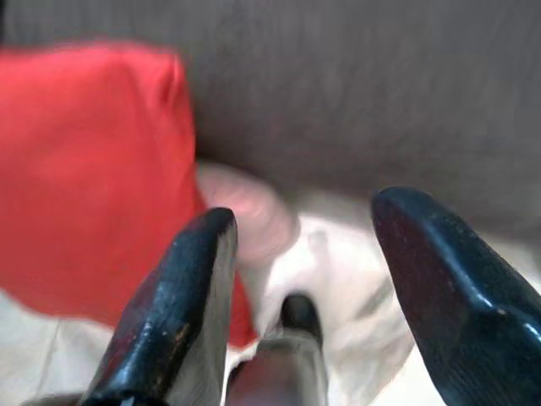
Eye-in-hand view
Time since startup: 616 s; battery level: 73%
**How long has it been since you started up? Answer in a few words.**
616 seconds

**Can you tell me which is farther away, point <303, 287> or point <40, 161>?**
point <303, 287>

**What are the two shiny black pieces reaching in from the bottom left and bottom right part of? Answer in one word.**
Gripper

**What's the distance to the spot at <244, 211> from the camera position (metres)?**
approx. 0.386 m

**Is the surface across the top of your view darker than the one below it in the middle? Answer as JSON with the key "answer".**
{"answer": "yes"}

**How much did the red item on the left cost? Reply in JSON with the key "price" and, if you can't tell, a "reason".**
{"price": null, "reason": "can't tell the cost from a photo"}

